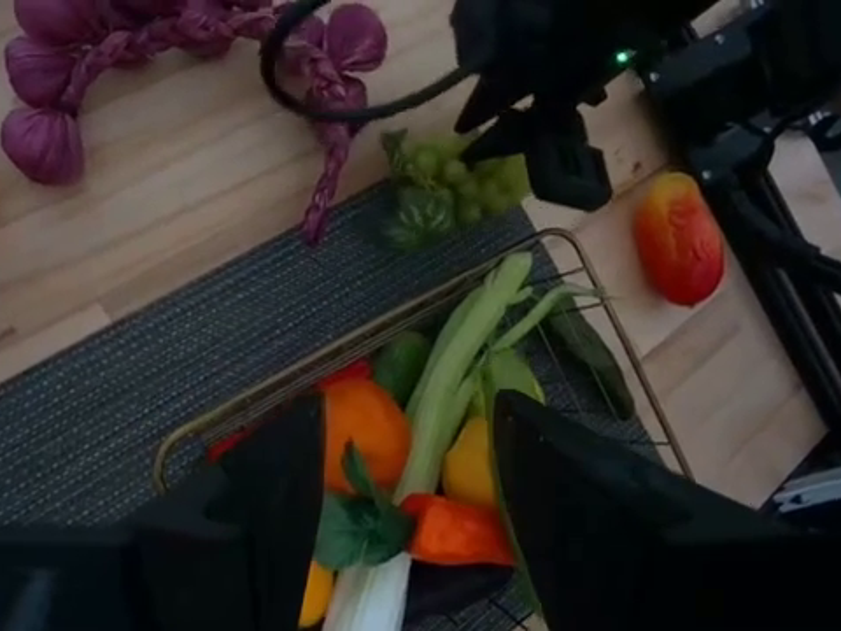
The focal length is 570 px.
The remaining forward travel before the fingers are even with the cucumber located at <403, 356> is 0.276 m.
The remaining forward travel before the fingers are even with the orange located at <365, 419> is 0.197 m.
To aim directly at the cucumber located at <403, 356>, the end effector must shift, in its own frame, down.
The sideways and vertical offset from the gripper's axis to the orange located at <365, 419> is 0.010 m to the left and 0.113 m down.
